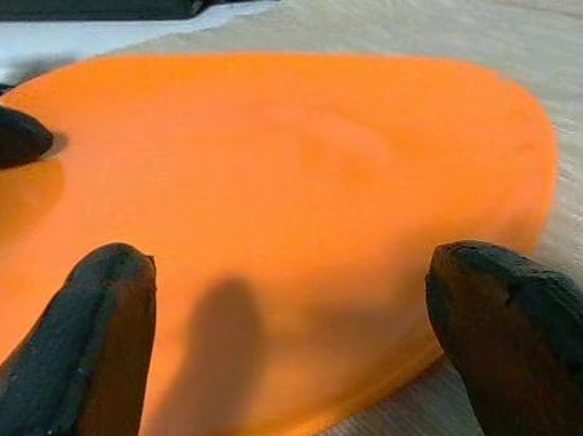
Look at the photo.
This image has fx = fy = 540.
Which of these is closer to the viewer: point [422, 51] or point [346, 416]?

Point [346, 416]

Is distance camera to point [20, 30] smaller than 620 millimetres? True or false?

True

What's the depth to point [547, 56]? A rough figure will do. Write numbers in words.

Two hundred sixty-six millimetres

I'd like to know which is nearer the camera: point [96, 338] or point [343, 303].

Point [96, 338]

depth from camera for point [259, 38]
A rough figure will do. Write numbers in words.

Three hundred thirty-nine millimetres

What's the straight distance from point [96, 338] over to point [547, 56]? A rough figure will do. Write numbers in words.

Two hundred sixty-six millimetres

